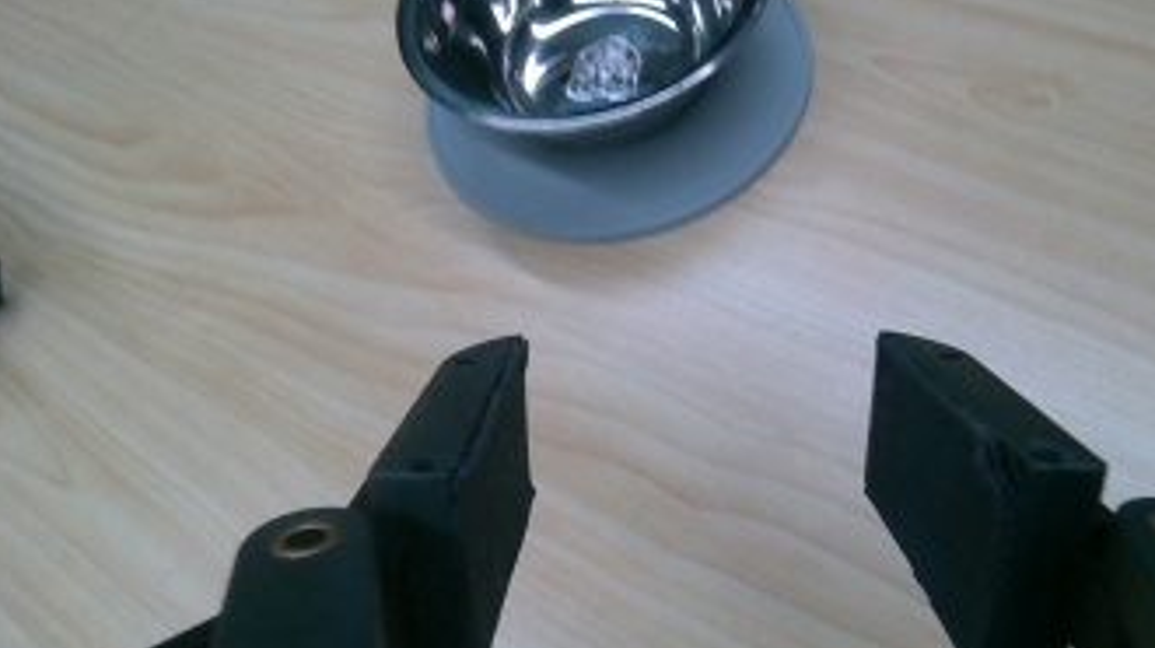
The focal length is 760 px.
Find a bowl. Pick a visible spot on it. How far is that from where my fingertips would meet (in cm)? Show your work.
Where the fingertips would meet: at (699, 383), depth: about 11.2 cm
Bowl: at (575, 19), depth: about 32.0 cm
Forward = object depth - fingertip depth = 32.0 - 11.2 = 20.8 cm
Right of the fingertips: about -3.6 cm
Down from the fingertips: about -14.1 cm
Straight-line distance = sqrt(forward^2 + right^2 + down^2) = sqrt(20.8^2 + (-3.6)^2 + (-14.1)^2) = 25.4 cm
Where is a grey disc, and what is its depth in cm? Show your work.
Position in the image: (628, 190)
Edge pixels: (462, 195), (810, 77)
Size in the image = sqrt((810 - 462)^2 + (195 - 77)^2) = 367 px
Real size: about 14.3 cm
Depth = focal length * real size / size in the image = 760 * 14.3 / 367 = 29.6 cm
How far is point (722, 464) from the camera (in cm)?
24.0
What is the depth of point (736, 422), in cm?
24.5
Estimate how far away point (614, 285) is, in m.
0.27
